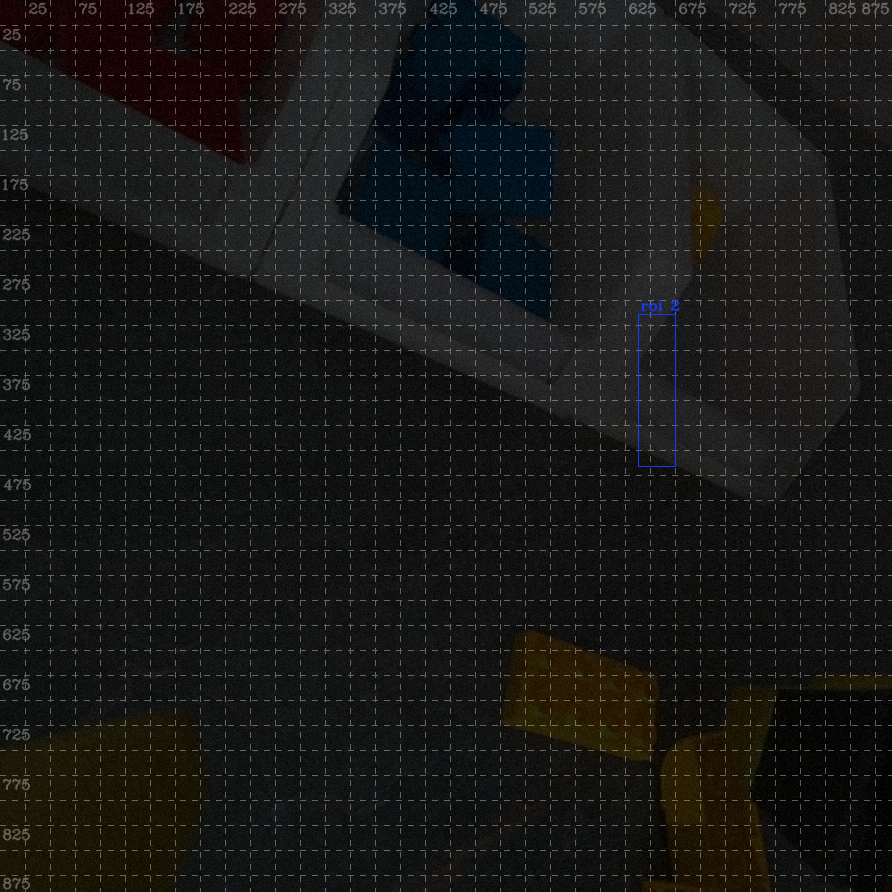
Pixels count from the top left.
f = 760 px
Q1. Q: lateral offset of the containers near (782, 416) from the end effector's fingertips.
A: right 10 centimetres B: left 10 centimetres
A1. A

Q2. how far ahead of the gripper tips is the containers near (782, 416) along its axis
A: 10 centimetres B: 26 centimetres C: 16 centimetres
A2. B

